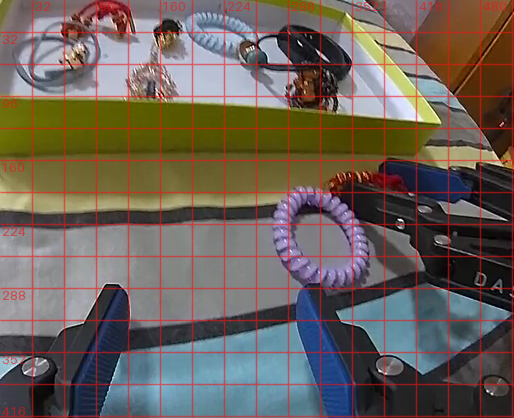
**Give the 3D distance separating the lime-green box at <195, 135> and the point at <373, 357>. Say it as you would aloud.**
Twelve centimetres.

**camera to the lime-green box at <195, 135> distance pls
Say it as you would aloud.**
Seventeen centimetres.

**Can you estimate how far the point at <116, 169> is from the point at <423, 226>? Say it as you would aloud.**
Fourteen centimetres.

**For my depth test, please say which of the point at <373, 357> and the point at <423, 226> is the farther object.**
The point at <423, 226>.

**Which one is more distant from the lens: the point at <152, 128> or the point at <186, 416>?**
The point at <152, 128>.

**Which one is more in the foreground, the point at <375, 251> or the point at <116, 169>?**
The point at <116, 169>.

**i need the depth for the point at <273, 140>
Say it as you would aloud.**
Nineteen centimetres.

